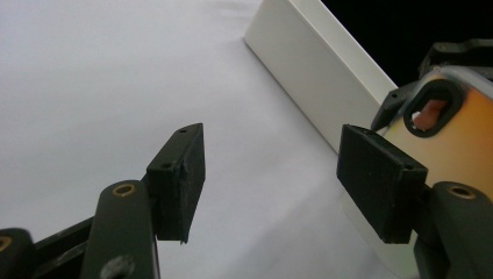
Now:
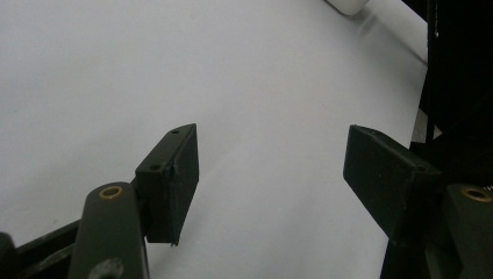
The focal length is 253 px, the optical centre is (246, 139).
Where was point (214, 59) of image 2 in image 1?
[210, 217]
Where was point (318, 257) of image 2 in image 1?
out of view
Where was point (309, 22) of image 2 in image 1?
[312, 172]
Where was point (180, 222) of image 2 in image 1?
on the gripper
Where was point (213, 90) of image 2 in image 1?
[200, 256]
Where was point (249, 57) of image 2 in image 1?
[245, 214]
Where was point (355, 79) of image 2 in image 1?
[345, 242]
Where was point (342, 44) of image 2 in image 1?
[339, 199]
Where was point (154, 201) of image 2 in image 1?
on the gripper
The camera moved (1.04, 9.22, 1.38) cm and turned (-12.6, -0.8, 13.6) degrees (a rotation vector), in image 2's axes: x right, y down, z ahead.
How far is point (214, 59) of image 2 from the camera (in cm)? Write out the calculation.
In image 1: (210, 217)
Lens distortion: small
With the camera's turn undone = (210, 217) rotated by (12.6, 0.8, -13.6) degrees = (227, 165)
Shift in y = 165 - 59 = 106 px
Pixels from centre = 165 - 139 = 26 px
Depth = (focal length * move down - pixels from centre * move ahead) / shift = (253 * 9.22 - 26 * 1.38) / 106 = (2332.66 - 35.88) / 106 = 2296.78 / 106 = 21.7 cm
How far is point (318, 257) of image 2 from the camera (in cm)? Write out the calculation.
In image 1: out of view, so can't triangulate
Estimated depth ≈ 17.4 cm
